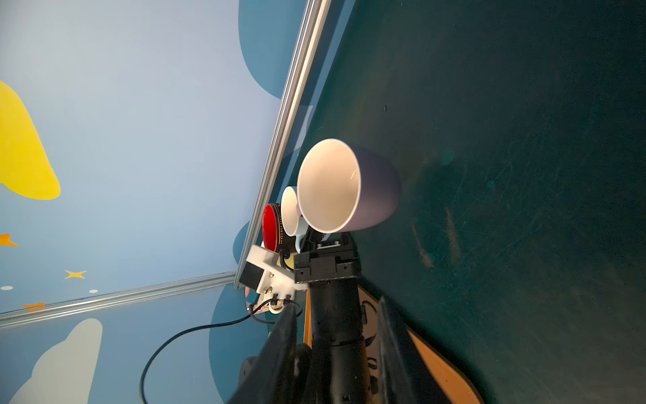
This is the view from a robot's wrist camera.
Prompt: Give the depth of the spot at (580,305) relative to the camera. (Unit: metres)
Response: approx. 0.172 metres

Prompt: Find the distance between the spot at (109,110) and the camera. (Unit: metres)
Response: approx. 0.411 metres

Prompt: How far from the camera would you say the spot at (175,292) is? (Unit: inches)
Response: approx. 33.6 inches

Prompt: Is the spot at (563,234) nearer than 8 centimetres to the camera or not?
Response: no

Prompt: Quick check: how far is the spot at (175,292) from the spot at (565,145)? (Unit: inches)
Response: approx. 42.9 inches

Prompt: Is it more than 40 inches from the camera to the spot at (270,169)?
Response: no

